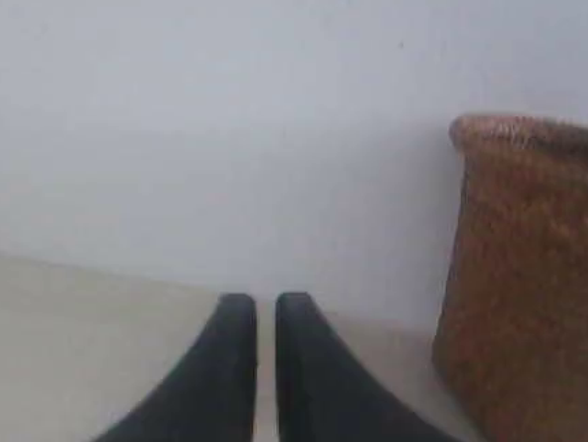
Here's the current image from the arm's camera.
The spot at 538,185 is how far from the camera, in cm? 46.9
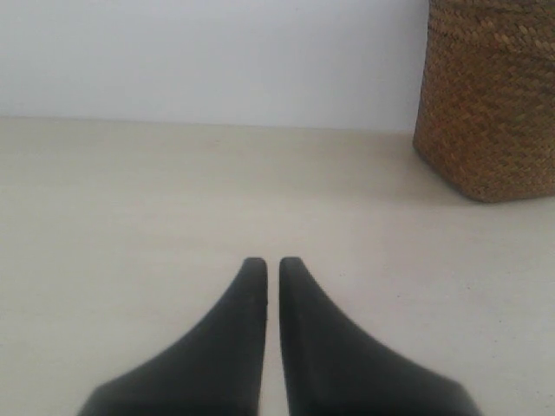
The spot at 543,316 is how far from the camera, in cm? 36.8
